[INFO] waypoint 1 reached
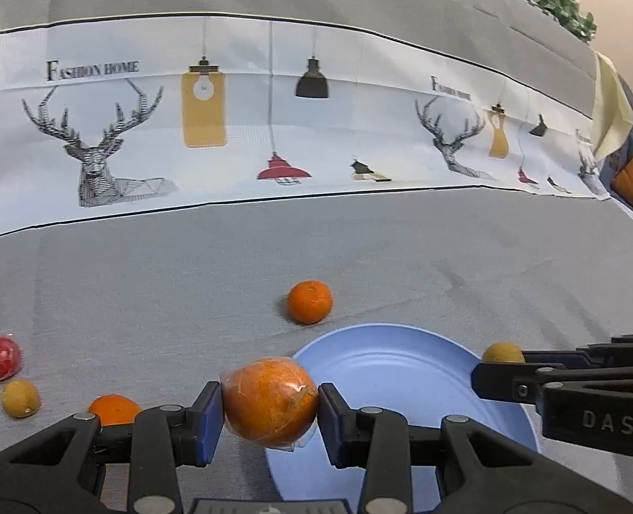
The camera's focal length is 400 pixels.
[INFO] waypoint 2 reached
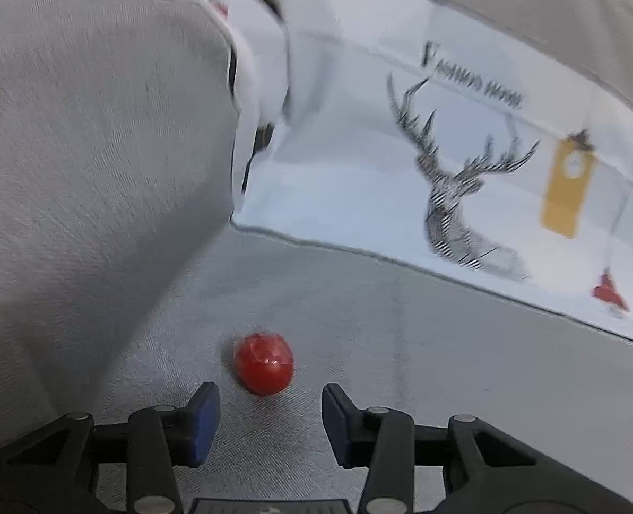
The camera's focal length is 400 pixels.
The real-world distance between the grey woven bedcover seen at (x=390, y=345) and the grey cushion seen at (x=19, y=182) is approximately 23 cm.
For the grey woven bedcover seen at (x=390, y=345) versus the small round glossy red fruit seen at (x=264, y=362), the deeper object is the grey woven bedcover.
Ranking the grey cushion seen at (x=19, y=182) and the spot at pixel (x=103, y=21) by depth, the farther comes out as the spot at pixel (x=103, y=21).
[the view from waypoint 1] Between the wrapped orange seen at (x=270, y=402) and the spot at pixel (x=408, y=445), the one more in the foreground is the spot at pixel (x=408, y=445).
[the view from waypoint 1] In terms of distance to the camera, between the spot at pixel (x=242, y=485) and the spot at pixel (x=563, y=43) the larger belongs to the spot at pixel (x=563, y=43).
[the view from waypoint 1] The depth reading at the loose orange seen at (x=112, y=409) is 20 cm.
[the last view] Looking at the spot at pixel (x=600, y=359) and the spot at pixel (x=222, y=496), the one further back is the spot at pixel (x=600, y=359).
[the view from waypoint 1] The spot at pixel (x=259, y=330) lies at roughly 31 cm from the camera.
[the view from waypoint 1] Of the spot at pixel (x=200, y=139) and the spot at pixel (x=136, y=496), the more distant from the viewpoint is the spot at pixel (x=200, y=139).
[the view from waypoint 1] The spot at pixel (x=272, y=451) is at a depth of 21 cm.
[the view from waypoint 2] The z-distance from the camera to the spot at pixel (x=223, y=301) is 25 cm.
